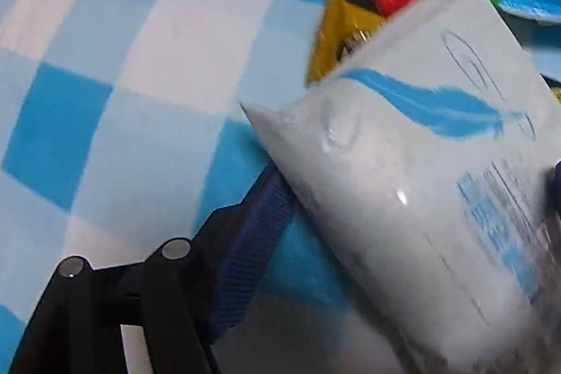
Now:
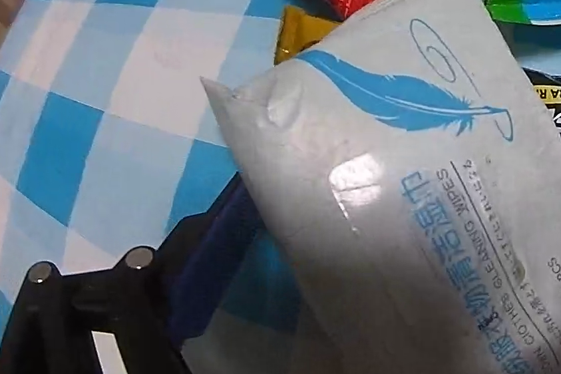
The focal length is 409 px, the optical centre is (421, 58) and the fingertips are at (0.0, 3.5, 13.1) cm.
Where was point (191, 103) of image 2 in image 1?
[218, 79]
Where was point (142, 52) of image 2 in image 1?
[157, 26]
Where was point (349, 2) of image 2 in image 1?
out of view
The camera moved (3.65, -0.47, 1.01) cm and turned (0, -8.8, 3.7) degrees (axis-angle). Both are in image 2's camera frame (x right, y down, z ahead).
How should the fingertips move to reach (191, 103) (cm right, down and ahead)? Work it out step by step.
In image 1: (218, 79)
Lens distortion: too large to triangulate
Depth ≈ 14.1 cm
Right of the camera ≈ -9.0 cm
Down from the camera ≈ 1.8 cm
From the fingertips = (right, down, depth) - fingertips = (-9.0, 1.8, 14.1) - (0.0, 3.5, 13.1) = (-9.0, -1.7, 1.0) cm
If I closed now, would that point be between the fingertips? no
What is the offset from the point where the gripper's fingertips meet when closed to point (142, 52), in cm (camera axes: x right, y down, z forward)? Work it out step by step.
In image 1: (157, 26)
Lens distortion: too large to triangulate
Depth ≈ 15.4 cm
Right of the camera ≈ -12.7 cm
Down from the camera ≈ -0.2 cm
From the fingertips = (right, down, depth) - fingertips = (-12.7, -0.2, 15.4) - (0.0, 3.5, 13.1) = (-12.7, -3.7, 2.3) cm
If I closed now, would that point be between the fingertips? no
